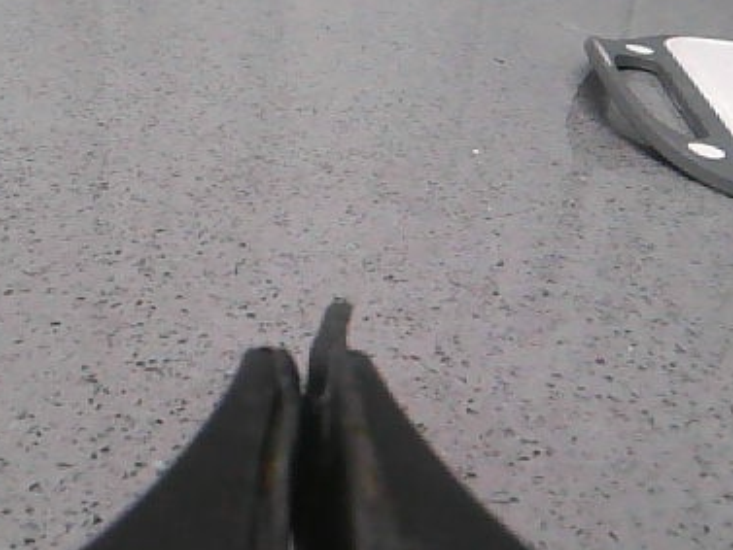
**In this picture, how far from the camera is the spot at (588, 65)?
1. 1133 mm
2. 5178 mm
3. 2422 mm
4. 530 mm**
4

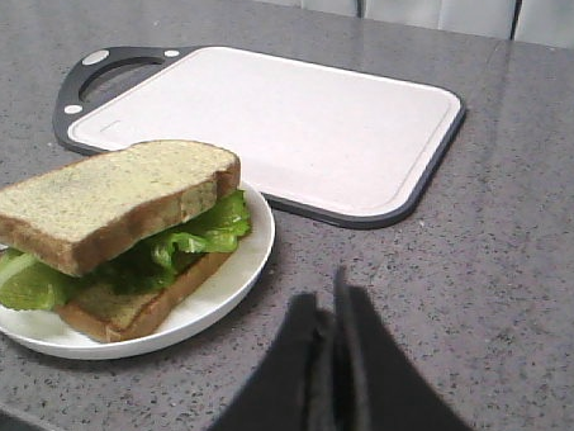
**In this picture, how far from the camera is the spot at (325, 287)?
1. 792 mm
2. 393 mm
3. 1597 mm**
2

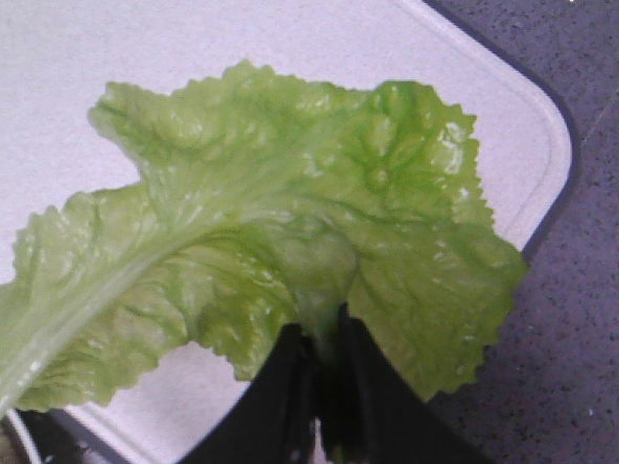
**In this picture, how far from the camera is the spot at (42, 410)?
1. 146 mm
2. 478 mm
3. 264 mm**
1

